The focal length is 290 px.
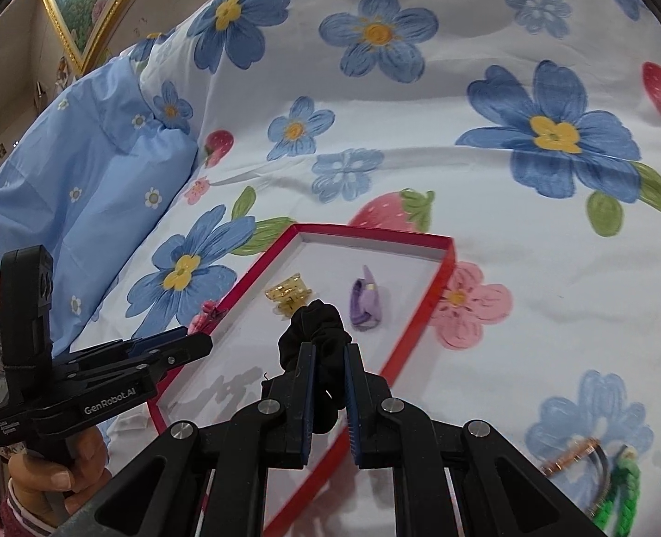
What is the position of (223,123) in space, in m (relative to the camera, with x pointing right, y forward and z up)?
(-0.242, 0.558, 0.332)

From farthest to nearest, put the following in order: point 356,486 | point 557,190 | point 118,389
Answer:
1. point 557,190
2. point 356,486
3. point 118,389

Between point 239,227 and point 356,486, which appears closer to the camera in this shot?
point 356,486

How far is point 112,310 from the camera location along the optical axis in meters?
0.43

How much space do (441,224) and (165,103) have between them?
2.456ft

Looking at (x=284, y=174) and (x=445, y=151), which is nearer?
(x=445, y=151)

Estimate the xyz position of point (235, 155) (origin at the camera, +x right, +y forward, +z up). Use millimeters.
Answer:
(-204, 558, 244)

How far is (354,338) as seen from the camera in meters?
0.23

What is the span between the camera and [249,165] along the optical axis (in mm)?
520

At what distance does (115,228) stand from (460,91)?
2.393ft

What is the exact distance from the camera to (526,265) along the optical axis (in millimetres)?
199

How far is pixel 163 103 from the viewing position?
22.72 inches

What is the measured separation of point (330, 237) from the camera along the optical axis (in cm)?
33.2

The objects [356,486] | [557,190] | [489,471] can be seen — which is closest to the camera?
[489,471]

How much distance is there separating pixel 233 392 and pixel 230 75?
0.56m

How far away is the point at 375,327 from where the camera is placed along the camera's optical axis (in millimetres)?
229

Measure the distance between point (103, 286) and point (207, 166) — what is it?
37.7 centimetres

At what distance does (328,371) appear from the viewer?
116 millimetres

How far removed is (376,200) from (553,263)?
217mm

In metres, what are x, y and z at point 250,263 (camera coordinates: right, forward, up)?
(-0.106, 0.366, 0.007)

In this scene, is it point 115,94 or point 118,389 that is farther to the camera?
point 115,94

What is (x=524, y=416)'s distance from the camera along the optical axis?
0.13 m

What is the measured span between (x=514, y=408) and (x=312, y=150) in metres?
0.45
